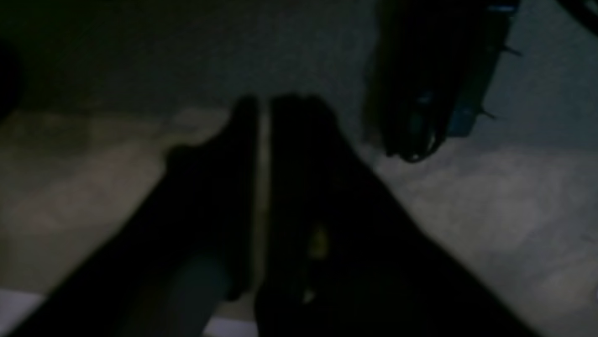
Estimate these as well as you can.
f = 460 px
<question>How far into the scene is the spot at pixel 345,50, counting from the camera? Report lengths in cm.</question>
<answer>roughly 62.0cm</answer>
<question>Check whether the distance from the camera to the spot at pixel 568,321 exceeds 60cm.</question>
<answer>yes</answer>
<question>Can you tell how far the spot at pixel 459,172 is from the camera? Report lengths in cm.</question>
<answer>roughly 75.0cm</answer>
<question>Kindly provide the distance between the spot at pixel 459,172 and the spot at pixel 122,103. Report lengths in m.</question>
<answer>roughly 0.546m</answer>
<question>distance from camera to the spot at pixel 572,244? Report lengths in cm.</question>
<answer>roughly 84.5cm</answer>
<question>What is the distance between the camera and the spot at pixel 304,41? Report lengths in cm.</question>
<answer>roughly 61.3cm</answer>
